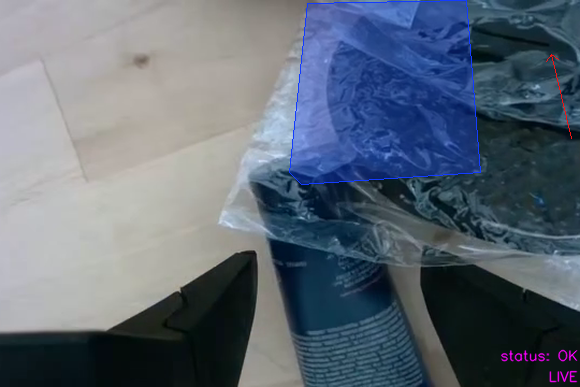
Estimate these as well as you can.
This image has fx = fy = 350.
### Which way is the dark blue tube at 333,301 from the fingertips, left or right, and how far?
Left by 0.2 cm.

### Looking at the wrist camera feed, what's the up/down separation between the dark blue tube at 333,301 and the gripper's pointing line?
Down by 0.4 cm.

